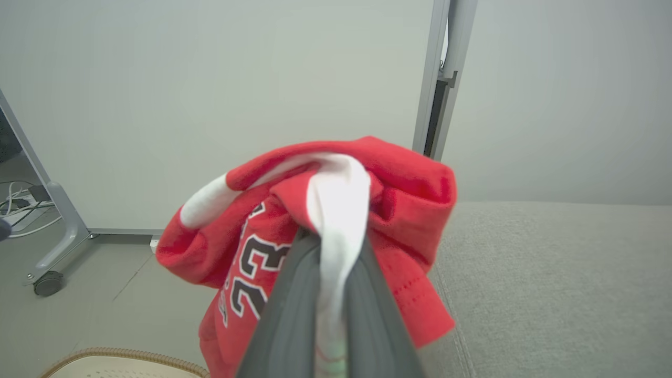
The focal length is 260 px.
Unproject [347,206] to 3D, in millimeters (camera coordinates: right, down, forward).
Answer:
(4, 6, 78)

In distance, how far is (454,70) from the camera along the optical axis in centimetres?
51.2

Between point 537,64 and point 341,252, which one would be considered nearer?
point 341,252

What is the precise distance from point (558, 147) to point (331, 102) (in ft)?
1.794

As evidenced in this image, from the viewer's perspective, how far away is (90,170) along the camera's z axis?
639 millimetres

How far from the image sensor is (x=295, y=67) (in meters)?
0.511

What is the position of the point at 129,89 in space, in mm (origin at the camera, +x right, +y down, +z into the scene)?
(-440, -209, 535)

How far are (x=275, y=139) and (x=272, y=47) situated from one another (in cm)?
18.9

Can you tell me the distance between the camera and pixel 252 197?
0.338ft

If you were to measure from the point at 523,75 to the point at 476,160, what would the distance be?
199mm

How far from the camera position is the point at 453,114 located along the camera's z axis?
56.1 centimetres

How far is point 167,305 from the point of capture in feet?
2.015

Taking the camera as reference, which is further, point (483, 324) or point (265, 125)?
point (265, 125)

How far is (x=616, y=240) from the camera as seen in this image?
0.283 metres

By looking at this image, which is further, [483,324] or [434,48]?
[434,48]

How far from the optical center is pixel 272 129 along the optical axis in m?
0.579

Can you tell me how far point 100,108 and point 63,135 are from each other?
144 millimetres
